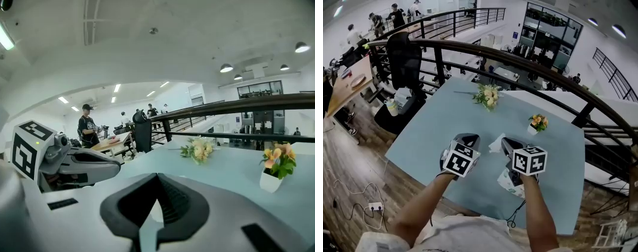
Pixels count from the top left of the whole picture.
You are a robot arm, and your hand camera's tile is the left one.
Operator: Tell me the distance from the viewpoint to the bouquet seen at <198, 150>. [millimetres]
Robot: about 409 millimetres
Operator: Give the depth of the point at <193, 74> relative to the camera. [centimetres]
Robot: about 362 centimetres
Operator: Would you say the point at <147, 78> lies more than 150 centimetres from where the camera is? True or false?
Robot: true
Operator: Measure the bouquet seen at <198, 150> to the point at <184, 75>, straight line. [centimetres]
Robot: about 391 centimetres
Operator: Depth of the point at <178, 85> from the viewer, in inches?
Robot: about 213 inches
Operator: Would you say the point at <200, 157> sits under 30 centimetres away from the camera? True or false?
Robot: false
